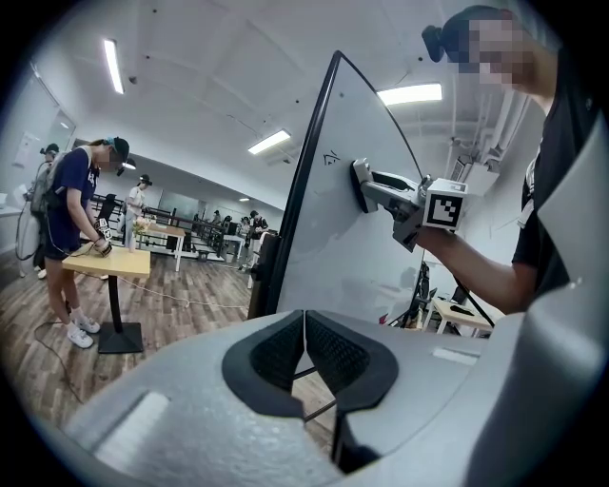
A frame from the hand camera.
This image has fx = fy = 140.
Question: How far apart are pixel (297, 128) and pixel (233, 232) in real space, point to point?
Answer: Somewhere around 3.19 m.

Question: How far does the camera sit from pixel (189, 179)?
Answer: Maybe 3.19 m.

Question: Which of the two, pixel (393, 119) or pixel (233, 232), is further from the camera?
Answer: That would be pixel (233, 232).

